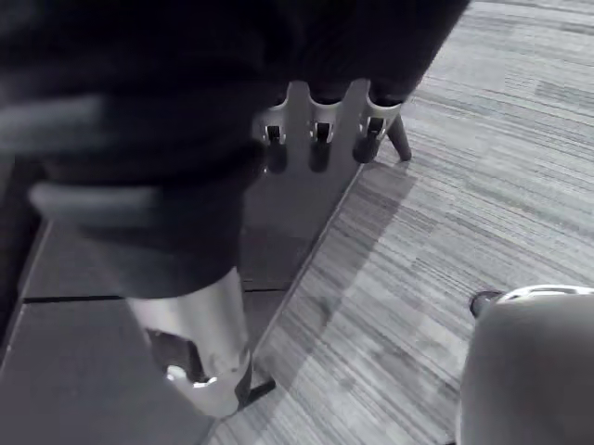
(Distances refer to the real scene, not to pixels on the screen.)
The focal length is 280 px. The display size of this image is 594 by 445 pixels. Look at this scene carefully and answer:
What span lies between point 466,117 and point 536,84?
13.8 cm

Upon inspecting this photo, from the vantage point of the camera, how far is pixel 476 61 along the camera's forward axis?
0.653 m

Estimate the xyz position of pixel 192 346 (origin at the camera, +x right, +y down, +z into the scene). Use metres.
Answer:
(-0.037, 0.044, 0.109)

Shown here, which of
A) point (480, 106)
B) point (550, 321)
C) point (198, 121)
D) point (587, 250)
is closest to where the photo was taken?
point (198, 121)

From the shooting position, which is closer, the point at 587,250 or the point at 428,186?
the point at 587,250

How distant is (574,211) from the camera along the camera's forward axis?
508 millimetres

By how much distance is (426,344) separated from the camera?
589 millimetres

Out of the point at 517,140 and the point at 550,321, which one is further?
the point at 517,140

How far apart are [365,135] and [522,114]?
67.2 centimetres

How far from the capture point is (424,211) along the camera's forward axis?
25.50 inches

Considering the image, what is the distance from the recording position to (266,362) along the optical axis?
779mm

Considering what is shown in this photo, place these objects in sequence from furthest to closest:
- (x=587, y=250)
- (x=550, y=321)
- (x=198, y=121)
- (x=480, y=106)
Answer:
1. (x=480, y=106)
2. (x=587, y=250)
3. (x=550, y=321)
4. (x=198, y=121)

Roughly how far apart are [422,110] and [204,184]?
2.601 feet

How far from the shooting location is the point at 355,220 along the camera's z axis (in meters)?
0.733

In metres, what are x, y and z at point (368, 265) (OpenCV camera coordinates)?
(0.195, 0.080, 0.690)

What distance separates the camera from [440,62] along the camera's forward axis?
2.291 feet

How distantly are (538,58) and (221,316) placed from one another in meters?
0.842

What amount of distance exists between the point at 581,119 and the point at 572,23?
0.225 m

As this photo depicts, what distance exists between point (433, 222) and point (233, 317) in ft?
2.071

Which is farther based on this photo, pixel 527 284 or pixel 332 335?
pixel 332 335

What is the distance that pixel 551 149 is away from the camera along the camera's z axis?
54.6 cm

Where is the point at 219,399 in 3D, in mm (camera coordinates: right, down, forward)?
(-33, 79, 134)

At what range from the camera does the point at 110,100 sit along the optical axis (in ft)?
0.128
